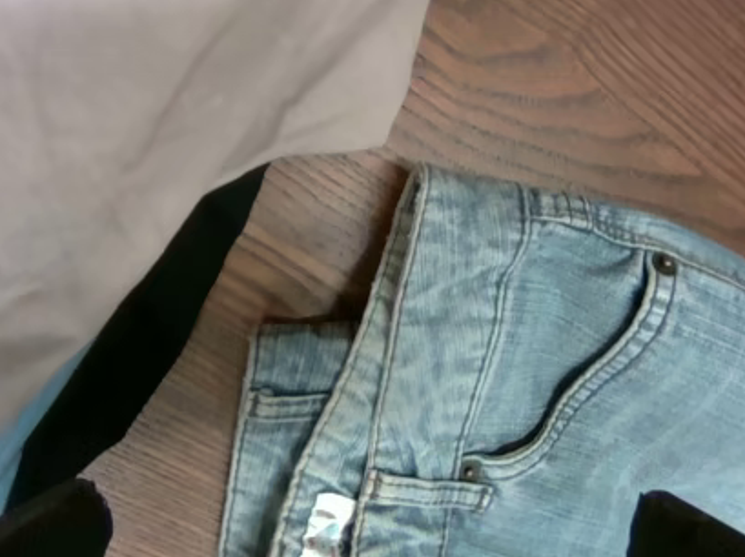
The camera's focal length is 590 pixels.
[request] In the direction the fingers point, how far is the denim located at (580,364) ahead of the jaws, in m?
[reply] 0.123
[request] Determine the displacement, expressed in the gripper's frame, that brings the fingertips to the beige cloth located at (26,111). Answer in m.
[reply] 0.098 to the left, then 0.047 up, then 0.105 forward
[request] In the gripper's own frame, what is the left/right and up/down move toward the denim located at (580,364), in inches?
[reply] 3.2 to the right, then 1.9 down
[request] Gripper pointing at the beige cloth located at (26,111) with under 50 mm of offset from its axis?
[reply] No.
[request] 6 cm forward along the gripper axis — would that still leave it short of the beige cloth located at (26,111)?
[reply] Yes.
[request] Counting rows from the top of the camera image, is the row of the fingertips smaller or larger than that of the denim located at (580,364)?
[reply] Larger.
